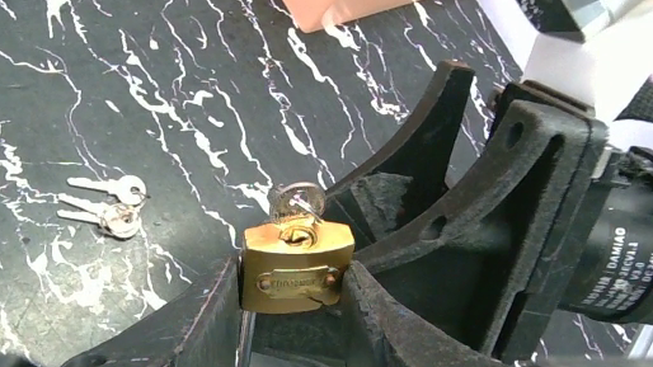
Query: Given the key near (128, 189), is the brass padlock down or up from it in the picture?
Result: down
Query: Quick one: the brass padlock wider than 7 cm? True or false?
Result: false
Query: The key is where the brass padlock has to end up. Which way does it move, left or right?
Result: left
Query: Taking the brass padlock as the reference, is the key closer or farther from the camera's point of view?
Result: farther
